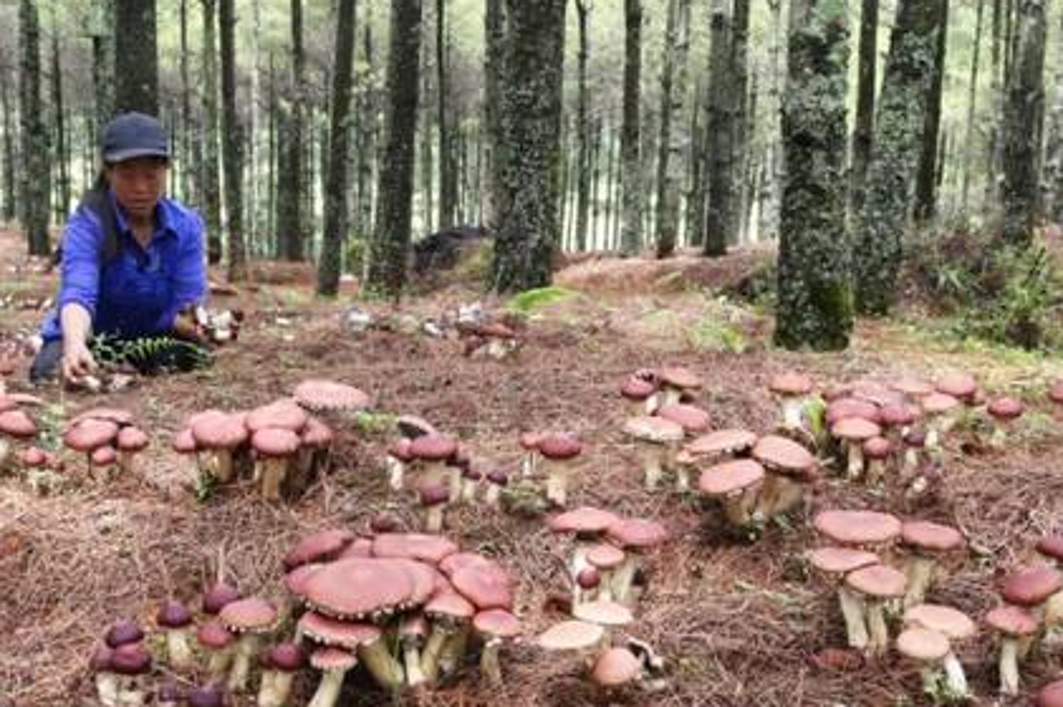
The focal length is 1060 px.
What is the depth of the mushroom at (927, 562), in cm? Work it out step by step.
Opposite edges: (914, 519), (914, 604)
Physical span: about 30.1 cm
Span in the image = 604 - 519 = 85 px
Distance = focal length * physical span / span in the image = 1060 * 30.1 / 85 = 375.4 cm
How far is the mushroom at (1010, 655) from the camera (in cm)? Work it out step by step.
Opposite edges: (1025, 608), (999, 691)
Physical span: about 27.7 cm
Span in the image = sqrt((1025 - 999)^2 + (691 - 608)^2) = 87 px
Distance = focal length * physical span / span in the image = 1060 * 27.7 / 87 = 337.5 cm
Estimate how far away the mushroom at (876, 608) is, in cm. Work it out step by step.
Opposite edges: (874, 563), (874, 654)
Physical span: about 30.1 cm
Span in the image = 654 - 563 = 91 px
Distance = focal length * physical span / span in the image = 1060 * 30.1 / 91 = 350.6 cm
